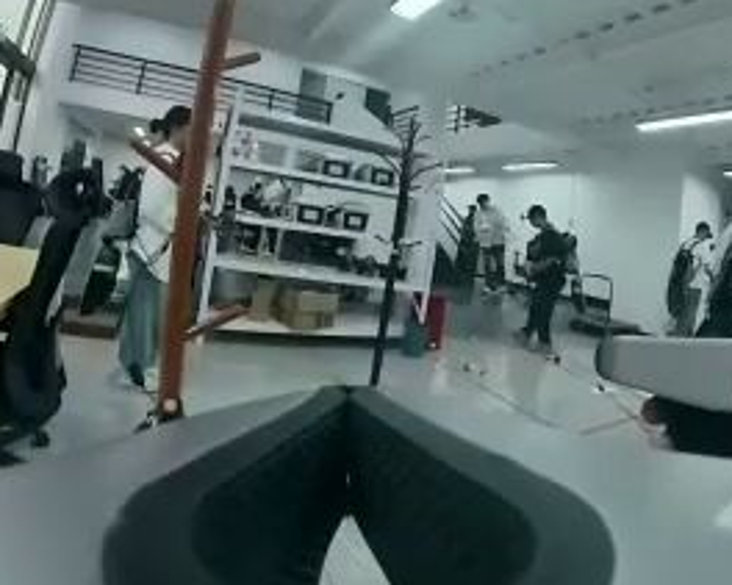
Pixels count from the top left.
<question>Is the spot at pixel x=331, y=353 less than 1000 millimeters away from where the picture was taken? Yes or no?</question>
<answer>no</answer>
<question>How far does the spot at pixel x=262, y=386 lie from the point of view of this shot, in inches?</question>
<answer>102.4 inches</answer>
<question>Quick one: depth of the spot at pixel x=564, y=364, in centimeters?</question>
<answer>397.7 centimeters</answer>
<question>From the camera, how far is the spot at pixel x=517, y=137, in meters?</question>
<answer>5.475 meters</answer>
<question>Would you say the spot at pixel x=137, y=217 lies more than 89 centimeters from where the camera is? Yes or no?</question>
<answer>yes</answer>
